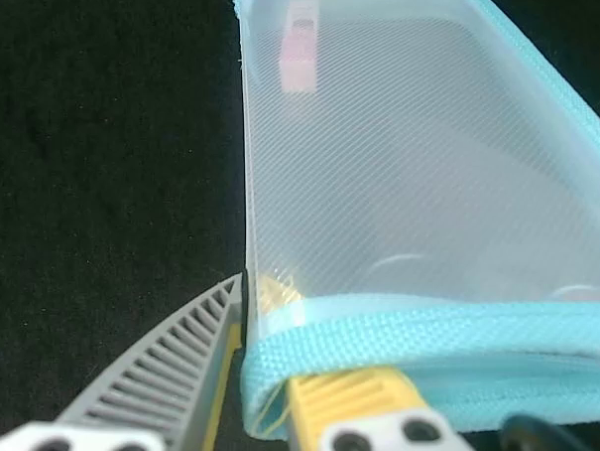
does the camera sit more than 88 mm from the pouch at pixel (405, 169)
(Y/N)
Y.
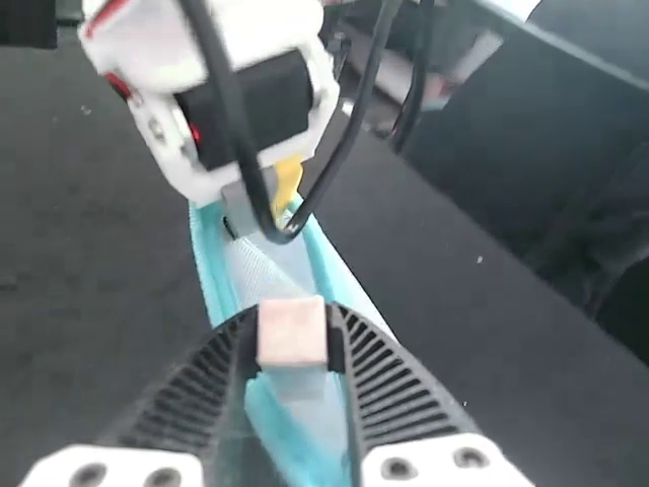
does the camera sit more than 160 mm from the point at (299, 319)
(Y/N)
N.
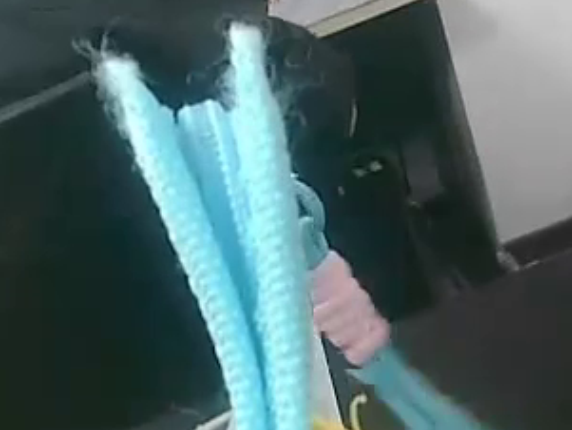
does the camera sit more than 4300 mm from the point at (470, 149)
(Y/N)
N.
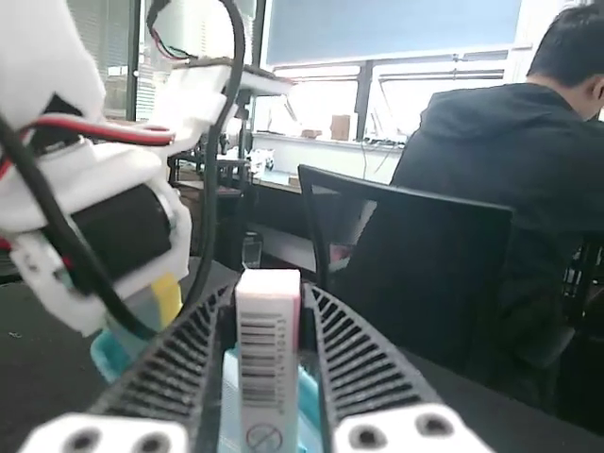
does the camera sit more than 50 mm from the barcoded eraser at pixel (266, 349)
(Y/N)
Y.
